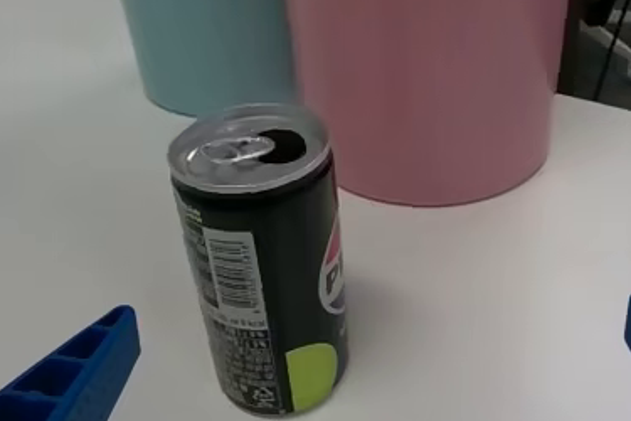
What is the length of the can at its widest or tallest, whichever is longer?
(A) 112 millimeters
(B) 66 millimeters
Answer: A
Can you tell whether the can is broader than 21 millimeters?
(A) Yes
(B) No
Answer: A
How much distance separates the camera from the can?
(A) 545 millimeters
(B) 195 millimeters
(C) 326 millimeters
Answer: B
